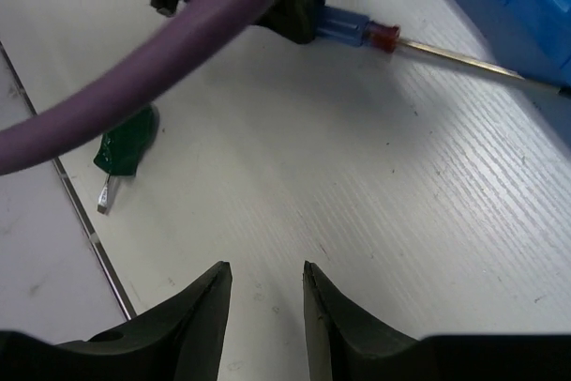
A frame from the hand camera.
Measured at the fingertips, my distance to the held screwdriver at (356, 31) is 154mm.
